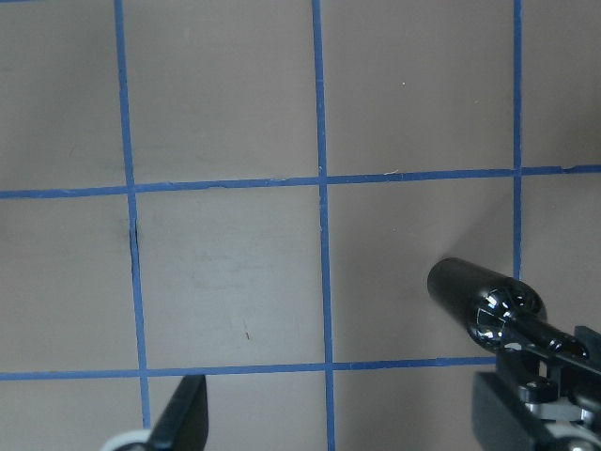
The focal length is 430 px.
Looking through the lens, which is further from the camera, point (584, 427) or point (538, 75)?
point (538, 75)

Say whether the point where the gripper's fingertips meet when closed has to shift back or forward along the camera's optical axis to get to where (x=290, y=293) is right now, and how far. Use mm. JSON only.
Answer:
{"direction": "forward", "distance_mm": 393}

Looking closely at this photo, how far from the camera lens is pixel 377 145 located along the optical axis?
0.538 metres

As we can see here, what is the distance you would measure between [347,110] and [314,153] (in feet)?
0.220

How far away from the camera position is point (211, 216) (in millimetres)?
547

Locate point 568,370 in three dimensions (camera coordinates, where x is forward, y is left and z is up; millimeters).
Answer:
(282, -172, -95)

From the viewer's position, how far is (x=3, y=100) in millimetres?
538

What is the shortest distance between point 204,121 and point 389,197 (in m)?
0.248

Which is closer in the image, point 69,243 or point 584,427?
point 584,427

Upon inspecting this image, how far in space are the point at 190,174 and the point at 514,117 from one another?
0.406m

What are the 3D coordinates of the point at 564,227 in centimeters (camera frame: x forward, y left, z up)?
(54.3, -32.6, -0.4)

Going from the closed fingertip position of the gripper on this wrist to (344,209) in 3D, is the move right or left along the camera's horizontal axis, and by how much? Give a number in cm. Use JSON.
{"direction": "right", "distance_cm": 3.8}

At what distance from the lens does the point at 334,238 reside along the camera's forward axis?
547 mm

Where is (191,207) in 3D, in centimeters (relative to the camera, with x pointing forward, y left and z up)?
(54.6, 14.3, 2.2)

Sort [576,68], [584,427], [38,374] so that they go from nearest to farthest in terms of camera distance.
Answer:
1. [584,427]
2. [576,68]
3. [38,374]

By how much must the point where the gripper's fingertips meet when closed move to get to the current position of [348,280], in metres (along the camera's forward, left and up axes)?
(0.391, -0.044, -0.012)

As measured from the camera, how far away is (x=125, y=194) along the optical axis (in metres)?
0.546

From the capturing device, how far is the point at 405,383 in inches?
22.06

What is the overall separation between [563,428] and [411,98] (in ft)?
1.301

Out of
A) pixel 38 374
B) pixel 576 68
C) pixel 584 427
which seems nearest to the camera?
pixel 584 427

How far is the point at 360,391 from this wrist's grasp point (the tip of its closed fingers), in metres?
0.435

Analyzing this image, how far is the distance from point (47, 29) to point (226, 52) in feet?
0.731

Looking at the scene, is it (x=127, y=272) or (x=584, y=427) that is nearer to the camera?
(x=584, y=427)

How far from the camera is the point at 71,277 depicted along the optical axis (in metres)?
0.555

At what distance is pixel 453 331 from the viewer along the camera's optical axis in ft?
1.819

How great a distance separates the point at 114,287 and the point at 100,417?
0.176m

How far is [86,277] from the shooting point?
0.554 metres
